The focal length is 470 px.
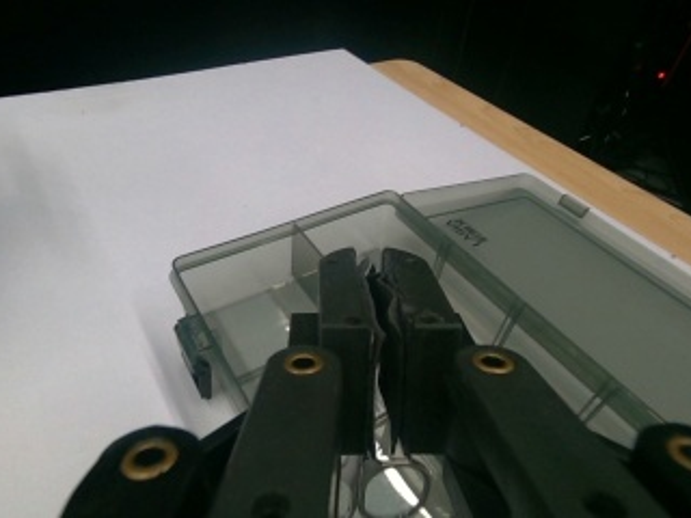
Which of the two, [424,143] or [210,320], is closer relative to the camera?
[210,320]

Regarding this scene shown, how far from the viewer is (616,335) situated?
0.838 feet

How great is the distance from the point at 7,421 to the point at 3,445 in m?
0.01

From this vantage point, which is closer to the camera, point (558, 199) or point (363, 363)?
point (363, 363)

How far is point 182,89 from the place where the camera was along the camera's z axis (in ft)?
1.41

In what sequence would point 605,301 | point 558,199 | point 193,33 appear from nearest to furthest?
point 605,301
point 558,199
point 193,33

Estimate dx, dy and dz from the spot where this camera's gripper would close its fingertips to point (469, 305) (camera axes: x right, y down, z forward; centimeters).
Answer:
(5.9, 1.7, 13.0)

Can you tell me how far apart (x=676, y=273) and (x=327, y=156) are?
0.813ft

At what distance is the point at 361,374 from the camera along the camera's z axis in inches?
3.08

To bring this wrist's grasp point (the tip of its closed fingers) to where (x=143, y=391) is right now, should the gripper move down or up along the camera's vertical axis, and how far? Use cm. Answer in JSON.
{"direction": "down", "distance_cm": 5.3}

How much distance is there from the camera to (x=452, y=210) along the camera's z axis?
305 millimetres

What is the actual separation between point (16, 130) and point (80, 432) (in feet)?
0.90

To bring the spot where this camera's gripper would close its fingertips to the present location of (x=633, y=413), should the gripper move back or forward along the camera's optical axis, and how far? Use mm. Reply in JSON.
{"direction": "forward", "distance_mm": 74}

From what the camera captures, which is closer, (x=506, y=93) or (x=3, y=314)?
(x=3, y=314)

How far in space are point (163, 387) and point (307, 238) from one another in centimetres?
9.7

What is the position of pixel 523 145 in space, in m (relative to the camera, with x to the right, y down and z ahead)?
(0.168, -0.107, 0.449)

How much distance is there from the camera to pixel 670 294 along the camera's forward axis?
0.922 ft

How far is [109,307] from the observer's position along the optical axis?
0.783 ft

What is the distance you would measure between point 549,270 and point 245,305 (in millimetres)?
181

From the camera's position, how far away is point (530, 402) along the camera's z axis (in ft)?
0.21

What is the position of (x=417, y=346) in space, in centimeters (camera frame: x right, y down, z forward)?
(1.2, 1.4, 7.7)

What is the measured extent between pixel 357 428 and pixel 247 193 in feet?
0.87

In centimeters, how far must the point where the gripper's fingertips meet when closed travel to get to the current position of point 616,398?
13.9

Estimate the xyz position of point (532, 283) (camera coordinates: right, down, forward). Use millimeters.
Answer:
(108, 14, 275)

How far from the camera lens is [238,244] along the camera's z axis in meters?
0.23

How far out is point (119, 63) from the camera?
0.57 meters

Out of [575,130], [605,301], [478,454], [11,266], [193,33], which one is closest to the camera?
[478,454]
